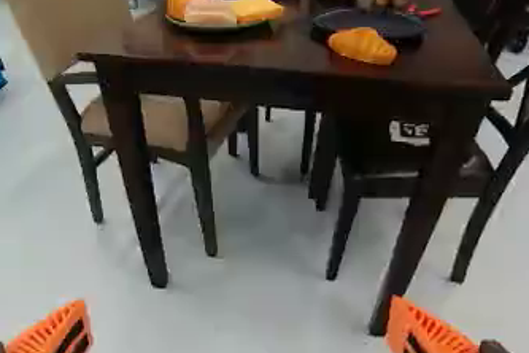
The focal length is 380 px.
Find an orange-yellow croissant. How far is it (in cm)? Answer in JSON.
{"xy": [362, 45], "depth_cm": 64.4}
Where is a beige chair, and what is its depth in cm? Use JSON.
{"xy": [69, 13], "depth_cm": 99.7}
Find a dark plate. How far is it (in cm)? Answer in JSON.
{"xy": [391, 26], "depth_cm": 78.0}
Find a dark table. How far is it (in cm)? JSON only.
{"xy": [264, 75], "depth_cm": 65.8}
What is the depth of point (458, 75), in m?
0.62
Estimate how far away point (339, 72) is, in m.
0.63
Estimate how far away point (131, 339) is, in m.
1.00
